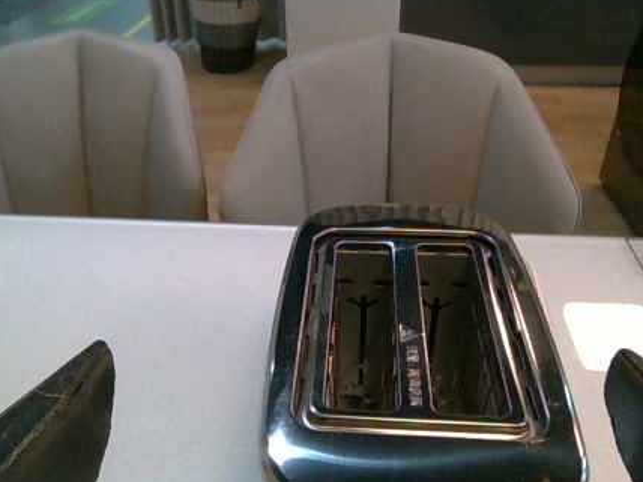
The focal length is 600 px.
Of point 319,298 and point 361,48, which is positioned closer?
point 319,298

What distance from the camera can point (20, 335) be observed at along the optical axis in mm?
611

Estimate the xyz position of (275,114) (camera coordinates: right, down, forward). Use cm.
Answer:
(-6.5, -18.0, 85.0)

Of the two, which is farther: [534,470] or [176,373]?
[176,373]

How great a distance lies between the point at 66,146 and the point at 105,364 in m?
0.974

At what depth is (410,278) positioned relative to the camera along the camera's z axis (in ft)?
1.252

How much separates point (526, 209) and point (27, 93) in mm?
788

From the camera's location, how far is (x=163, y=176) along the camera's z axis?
35.79 inches

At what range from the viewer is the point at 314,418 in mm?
284

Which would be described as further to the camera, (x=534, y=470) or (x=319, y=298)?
(x=319, y=298)

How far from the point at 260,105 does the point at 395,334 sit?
23.54 inches

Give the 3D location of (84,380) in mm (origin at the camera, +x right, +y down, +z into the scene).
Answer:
(-35, 20, 87)

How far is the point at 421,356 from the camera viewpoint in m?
0.320

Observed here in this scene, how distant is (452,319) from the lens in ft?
1.431

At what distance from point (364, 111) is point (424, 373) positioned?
622 mm

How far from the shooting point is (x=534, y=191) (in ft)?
2.755

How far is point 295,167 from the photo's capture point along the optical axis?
867mm

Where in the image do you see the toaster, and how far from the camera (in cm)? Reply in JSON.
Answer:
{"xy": [422, 481], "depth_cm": 25.7}
